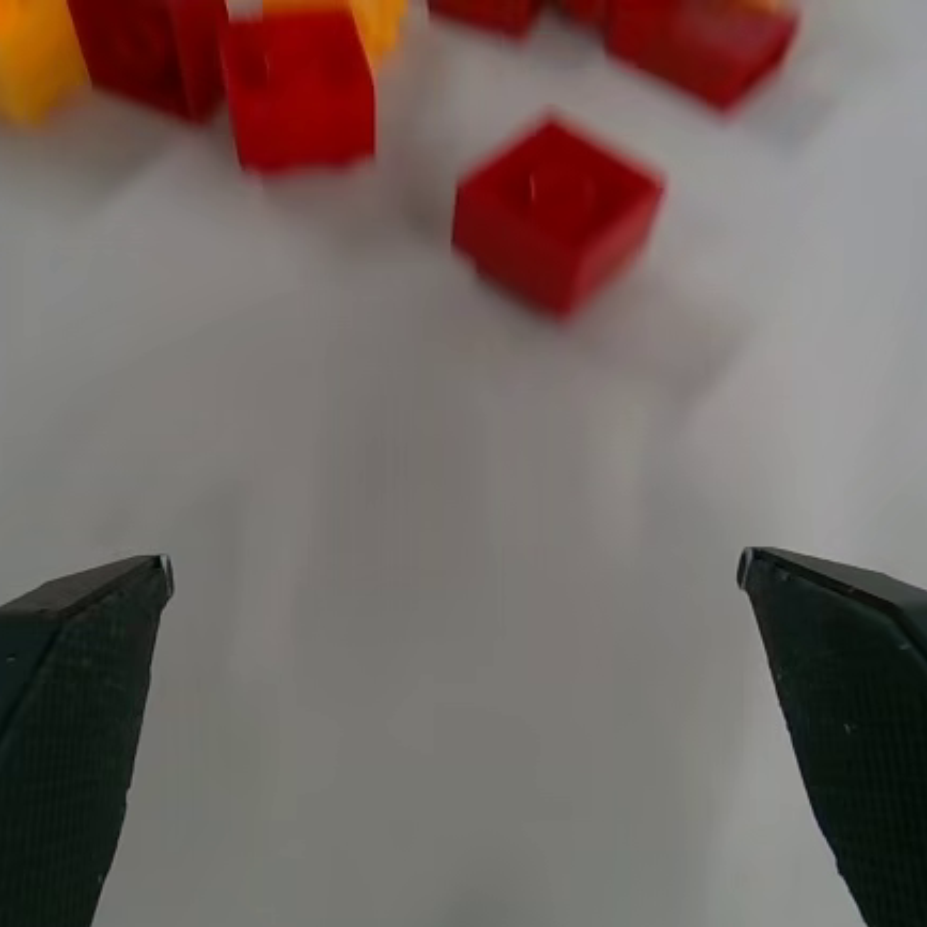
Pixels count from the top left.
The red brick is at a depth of 7 in.
